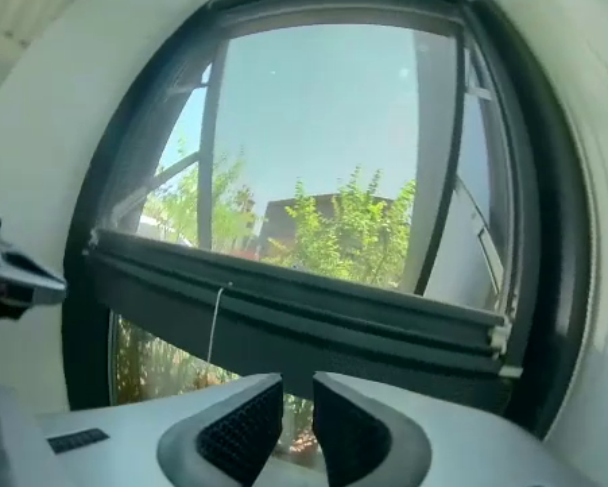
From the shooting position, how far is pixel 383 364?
17.0 cm

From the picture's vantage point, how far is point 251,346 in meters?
0.199

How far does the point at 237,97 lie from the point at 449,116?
0.548 m

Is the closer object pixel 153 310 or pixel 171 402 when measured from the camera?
pixel 171 402

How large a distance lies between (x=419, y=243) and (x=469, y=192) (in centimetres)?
16.2

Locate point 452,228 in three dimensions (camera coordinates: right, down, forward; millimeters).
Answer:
(318, -40, 389)

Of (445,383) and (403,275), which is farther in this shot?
(403,275)

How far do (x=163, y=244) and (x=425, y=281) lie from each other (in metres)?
0.542

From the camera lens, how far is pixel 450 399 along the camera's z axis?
0.480 feet

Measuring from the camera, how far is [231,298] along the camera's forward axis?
208 mm

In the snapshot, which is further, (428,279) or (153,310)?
(428,279)

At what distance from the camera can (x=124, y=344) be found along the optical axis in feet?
1.181

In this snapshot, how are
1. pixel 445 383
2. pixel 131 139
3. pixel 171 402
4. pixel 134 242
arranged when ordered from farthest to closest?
1. pixel 131 139
2. pixel 134 242
3. pixel 445 383
4. pixel 171 402

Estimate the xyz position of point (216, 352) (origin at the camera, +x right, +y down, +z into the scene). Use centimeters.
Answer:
(-10.4, 12.6, 20.6)

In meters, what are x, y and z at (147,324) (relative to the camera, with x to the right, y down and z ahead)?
(-0.228, 0.111, 0.236)

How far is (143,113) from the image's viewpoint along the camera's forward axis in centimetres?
34.7

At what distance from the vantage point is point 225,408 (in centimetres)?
5.8

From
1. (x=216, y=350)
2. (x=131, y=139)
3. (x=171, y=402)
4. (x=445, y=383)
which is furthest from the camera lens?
(x=131, y=139)

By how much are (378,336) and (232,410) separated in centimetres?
15.4

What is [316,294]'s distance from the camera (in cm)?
19.7

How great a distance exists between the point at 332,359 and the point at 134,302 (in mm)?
298

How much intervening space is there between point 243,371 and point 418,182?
0.500m

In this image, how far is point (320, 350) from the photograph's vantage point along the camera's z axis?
0.184 metres
